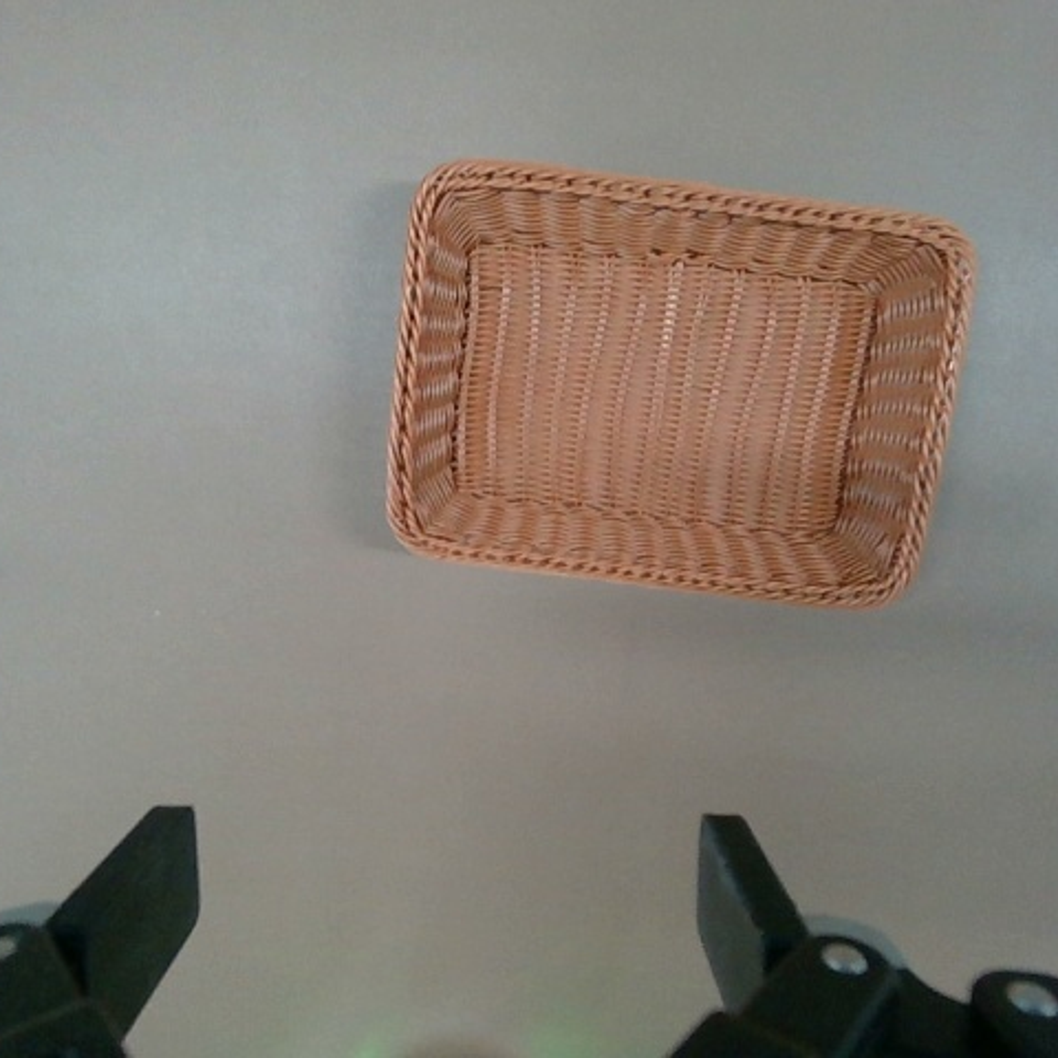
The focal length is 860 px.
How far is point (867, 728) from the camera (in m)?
0.64
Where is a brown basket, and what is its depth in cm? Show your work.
Position in the image: (673, 375)
Edges: (397, 350), (950, 420)
Span in pixels = sqrt((950 - 397)^2 + (420 - 350)^2) = 557 px
True span: about 34.8 cm
Depth = focal length * true span / span in pixels = 860 * 34.8 / 557 = 53.7 cm
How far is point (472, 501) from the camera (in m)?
0.60
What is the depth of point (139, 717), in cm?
65.0
